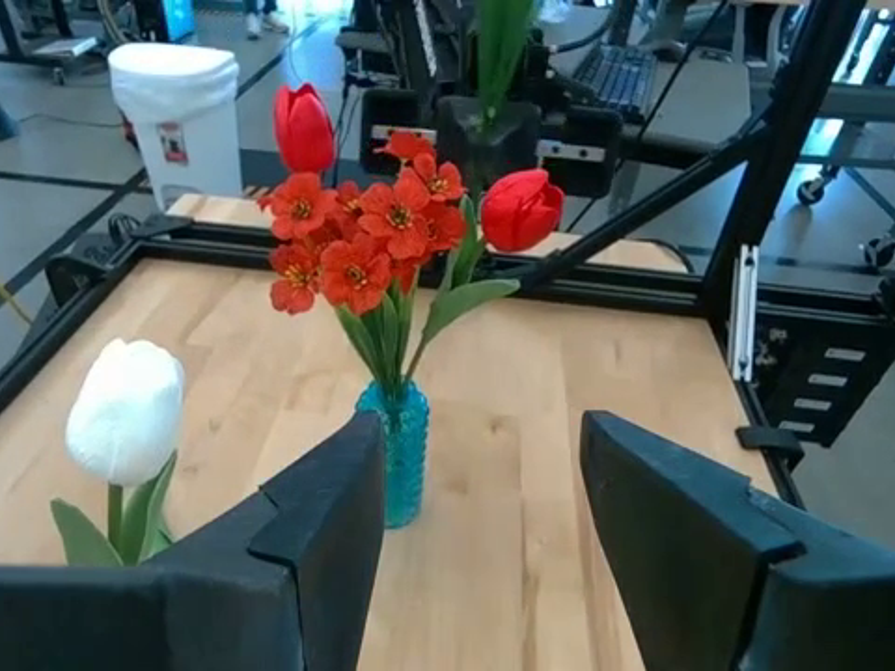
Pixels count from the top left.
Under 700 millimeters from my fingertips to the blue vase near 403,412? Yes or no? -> Yes
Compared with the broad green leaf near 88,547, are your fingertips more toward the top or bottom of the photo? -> Top
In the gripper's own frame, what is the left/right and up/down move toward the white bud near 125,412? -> Left 101 millimeters / down 27 millimeters
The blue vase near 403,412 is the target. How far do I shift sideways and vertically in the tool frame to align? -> Left 27 millimeters / down 141 millimeters
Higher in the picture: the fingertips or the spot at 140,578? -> The fingertips
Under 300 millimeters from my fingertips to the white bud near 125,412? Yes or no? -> Yes
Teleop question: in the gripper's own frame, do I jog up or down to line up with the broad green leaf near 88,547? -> Down
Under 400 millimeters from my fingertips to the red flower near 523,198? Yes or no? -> Yes
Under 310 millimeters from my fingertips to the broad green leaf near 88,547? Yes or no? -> Yes
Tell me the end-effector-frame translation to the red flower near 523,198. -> Right 34 millimeters / up 22 millimeters / forward 191 millimeters
